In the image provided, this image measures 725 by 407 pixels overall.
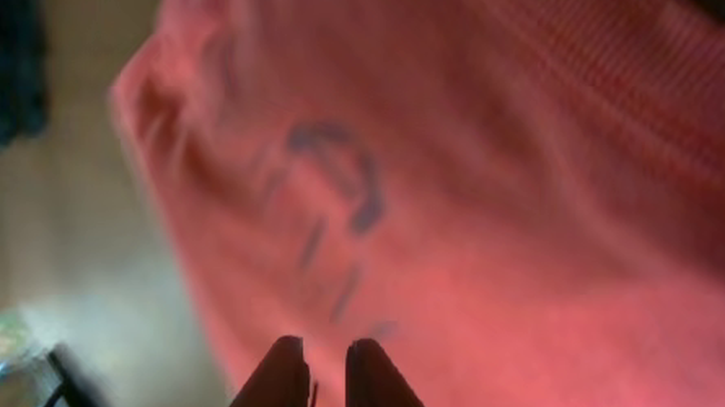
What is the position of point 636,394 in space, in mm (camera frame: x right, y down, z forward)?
(66, 46, 136)

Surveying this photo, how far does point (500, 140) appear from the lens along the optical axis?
0.144 metres

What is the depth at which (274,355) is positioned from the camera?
0.084m

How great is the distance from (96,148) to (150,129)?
5.87 inches

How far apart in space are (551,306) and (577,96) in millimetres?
55

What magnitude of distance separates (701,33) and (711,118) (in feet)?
0.057

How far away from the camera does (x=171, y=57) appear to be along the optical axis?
25.4cm

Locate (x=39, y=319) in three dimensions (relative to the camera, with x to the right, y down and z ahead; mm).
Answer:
(-428, 155, 678)

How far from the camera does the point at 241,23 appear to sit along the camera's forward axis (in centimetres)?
20.8

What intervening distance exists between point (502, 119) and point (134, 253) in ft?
1.032

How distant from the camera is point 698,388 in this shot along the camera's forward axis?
0.412 feet

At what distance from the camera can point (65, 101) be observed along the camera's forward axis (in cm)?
43.1

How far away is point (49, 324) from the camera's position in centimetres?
63.9

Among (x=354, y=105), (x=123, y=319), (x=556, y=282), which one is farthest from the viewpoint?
(x=123, y=319)

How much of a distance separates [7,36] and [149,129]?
0.321 meters

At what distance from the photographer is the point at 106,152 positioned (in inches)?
14.95

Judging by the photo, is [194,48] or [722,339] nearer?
[722,339]

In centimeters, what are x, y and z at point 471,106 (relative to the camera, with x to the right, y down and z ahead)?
(3.0, -2.7, 14.9)

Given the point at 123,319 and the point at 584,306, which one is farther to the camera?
the point at 123,319

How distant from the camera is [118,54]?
332 mm

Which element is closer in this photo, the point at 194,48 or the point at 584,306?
the point at 584,306

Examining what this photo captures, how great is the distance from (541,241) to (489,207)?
17 millimetres

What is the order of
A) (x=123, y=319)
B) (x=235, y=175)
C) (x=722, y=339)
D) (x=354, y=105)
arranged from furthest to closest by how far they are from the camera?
(x=123, y=319), (x=235, y=175), (x=354, y=105), (x=722, y=339)
